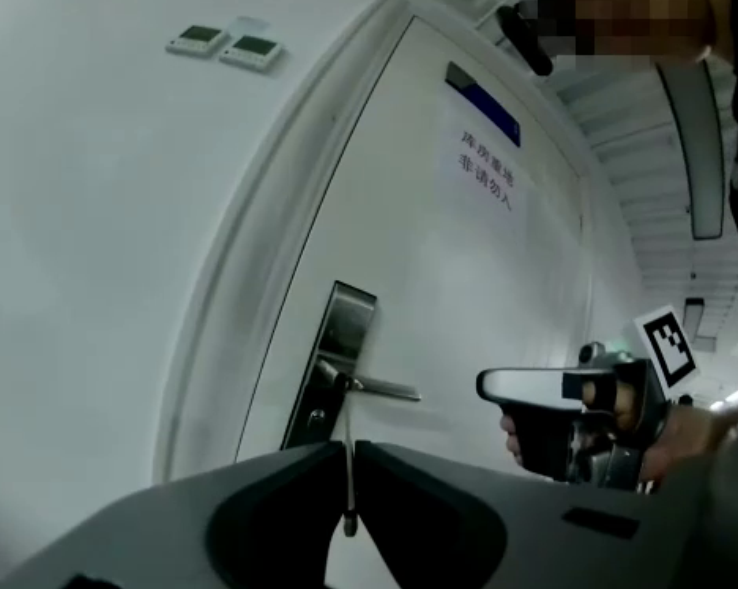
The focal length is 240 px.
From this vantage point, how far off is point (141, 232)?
221 mm
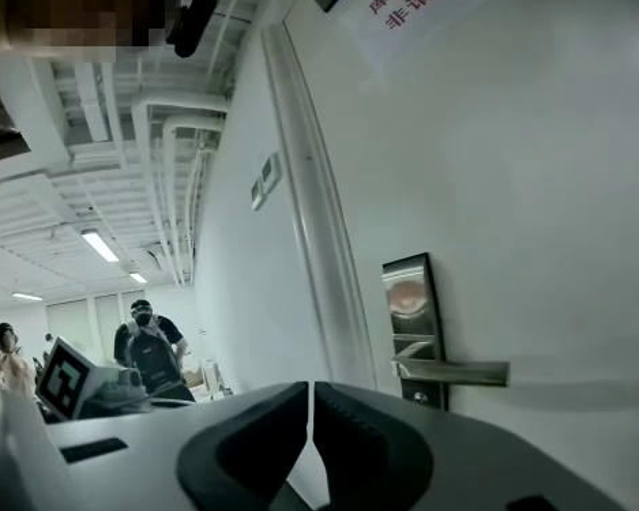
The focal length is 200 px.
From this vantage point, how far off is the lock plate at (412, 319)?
250 mm
